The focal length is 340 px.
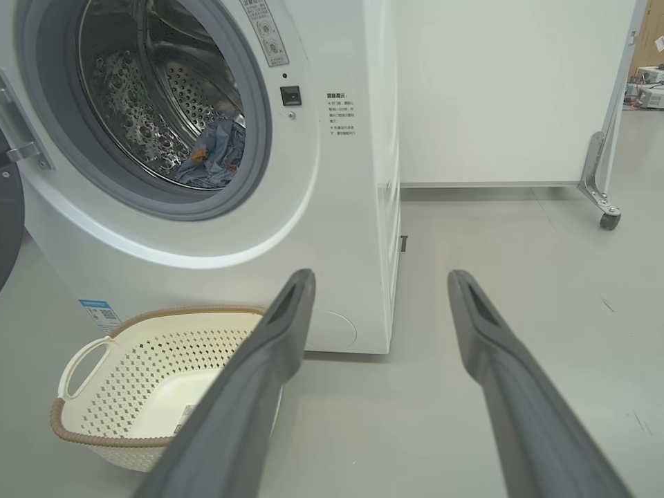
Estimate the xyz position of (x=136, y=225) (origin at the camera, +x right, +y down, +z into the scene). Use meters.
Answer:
(-0.300, -0.036, 0.553)

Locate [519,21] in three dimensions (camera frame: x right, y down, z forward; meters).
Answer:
(0.451, -0.555, 0.764)

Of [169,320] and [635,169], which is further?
[635,169]

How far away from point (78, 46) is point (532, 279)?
2.971ft

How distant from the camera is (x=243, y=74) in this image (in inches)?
14.92

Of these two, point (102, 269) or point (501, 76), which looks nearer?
point (102, 269)

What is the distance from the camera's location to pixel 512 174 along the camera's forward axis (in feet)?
3.26

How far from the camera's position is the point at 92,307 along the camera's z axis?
67.1cm

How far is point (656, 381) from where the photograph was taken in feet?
1.61

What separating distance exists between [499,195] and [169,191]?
96.5 centimetres

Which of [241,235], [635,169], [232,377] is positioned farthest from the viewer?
[635,169]

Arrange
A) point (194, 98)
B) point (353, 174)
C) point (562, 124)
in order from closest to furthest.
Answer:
point (353, 174)
point (194, 98)
point (562, 124)

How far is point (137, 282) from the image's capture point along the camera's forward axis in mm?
603

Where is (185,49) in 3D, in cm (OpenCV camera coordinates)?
(-29.7, -40.6, 71.1)

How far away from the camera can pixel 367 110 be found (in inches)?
14.22

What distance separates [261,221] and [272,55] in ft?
0.71

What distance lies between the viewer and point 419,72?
0.87 meters

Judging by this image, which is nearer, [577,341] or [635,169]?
[577,341]

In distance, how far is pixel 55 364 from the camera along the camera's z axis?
2.393 ft

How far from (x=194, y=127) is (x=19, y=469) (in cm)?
66.6

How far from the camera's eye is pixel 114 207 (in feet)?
1.77

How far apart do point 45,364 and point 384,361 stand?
693mm

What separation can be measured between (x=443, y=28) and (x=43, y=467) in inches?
46.13
